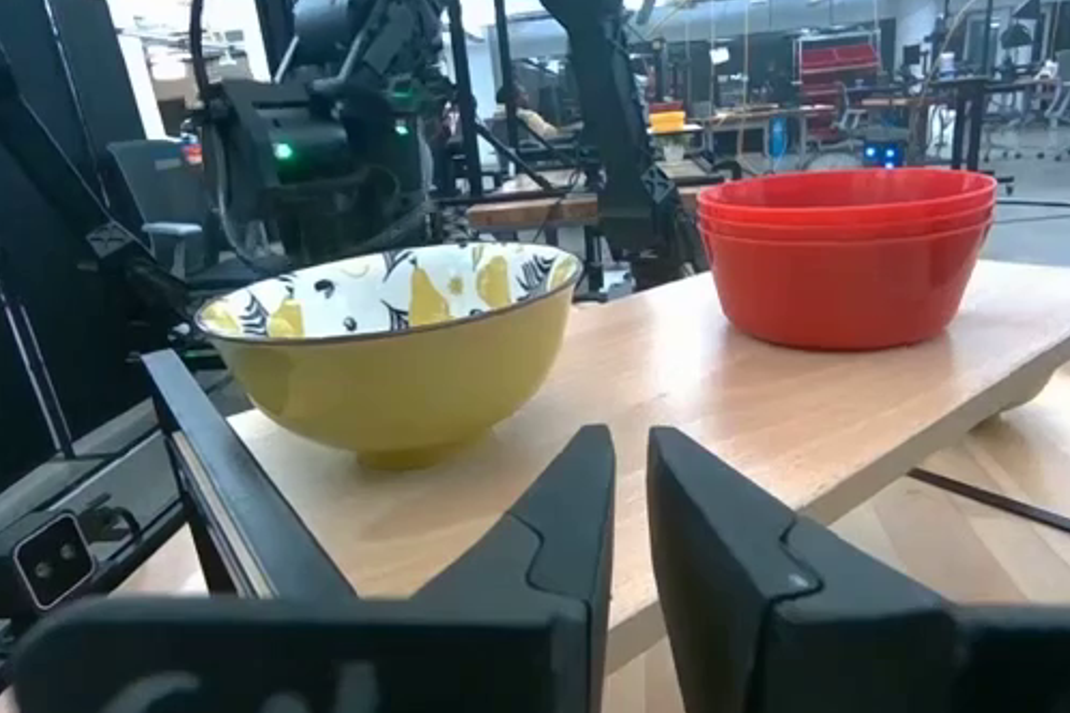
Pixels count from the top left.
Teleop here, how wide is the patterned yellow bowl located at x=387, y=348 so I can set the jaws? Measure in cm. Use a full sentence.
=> Measured across, the patterned yellow bowl located at x=387, y=348 comes to 8.9 cm.
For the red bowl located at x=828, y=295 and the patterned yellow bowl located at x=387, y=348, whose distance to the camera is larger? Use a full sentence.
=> Of the red bowl located at x=828, y=295 and the patterned yellow bowl located at x=387, y=348, the camera is farther from the red bowl.
